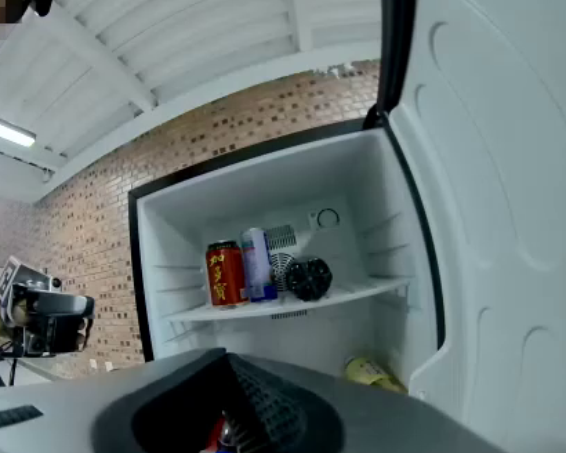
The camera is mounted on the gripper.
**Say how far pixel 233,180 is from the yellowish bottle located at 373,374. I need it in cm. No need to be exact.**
43 cm

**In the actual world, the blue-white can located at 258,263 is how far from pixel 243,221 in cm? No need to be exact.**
13 cm

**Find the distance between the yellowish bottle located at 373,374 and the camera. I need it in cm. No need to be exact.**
34 cm

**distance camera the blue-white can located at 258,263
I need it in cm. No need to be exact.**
38 cm

